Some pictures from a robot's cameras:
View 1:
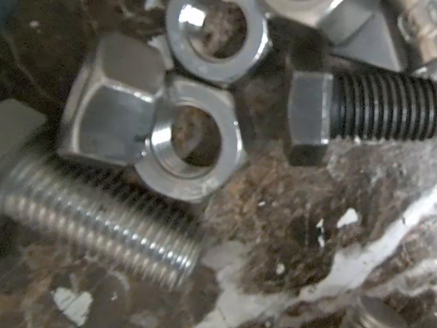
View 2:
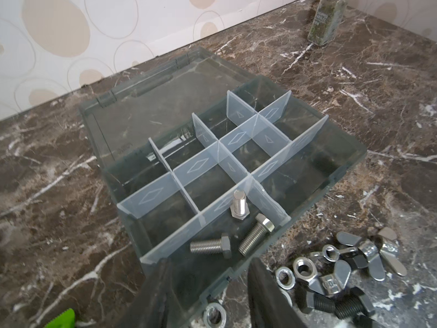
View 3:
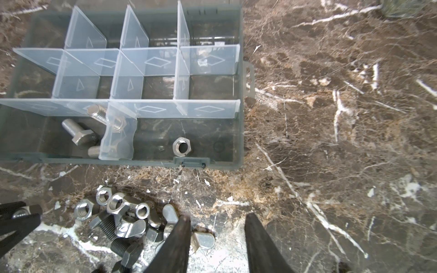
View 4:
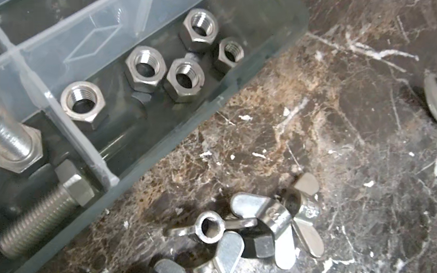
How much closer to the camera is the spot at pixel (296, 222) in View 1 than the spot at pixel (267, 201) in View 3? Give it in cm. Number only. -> 9.1
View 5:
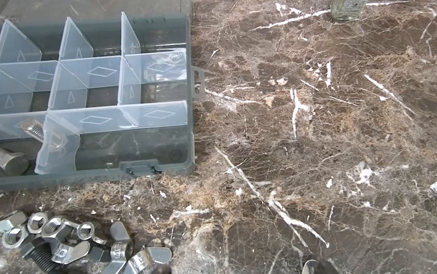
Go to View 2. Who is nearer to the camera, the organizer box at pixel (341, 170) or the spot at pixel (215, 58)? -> organizer box at pixel (341, 170)
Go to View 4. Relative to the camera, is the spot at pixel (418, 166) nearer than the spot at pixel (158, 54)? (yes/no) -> No
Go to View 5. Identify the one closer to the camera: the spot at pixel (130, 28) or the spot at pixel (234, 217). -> spot at pixel (234, 217)
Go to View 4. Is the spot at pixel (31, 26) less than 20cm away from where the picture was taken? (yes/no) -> Yes
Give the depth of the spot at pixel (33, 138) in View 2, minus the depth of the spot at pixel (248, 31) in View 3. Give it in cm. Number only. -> 8.4
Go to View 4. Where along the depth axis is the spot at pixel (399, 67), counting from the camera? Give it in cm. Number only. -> 28.2
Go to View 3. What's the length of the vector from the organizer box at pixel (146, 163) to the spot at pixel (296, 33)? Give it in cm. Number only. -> 27.9
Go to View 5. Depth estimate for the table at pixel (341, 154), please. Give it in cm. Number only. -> 27.9
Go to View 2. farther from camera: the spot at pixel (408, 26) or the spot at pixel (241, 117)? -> spot at pixel (408, 26)
